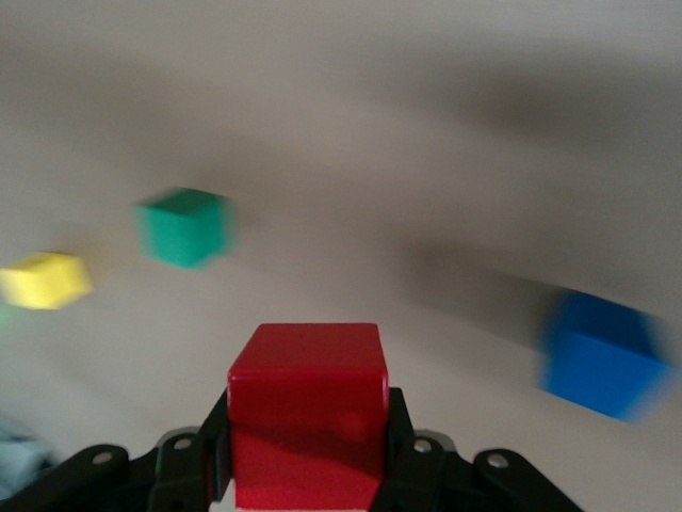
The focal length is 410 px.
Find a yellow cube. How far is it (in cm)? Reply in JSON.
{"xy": [46, 282], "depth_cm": 46.5}
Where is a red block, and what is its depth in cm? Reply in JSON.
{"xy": [306, 383], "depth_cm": 12.8}
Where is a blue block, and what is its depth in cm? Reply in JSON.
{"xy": [604, 367], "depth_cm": 23.0}
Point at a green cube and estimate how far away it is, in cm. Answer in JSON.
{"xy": [185, 224], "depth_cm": 31.7}
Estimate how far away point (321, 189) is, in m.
0.308
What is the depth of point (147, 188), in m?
0.381
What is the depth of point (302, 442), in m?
0.130
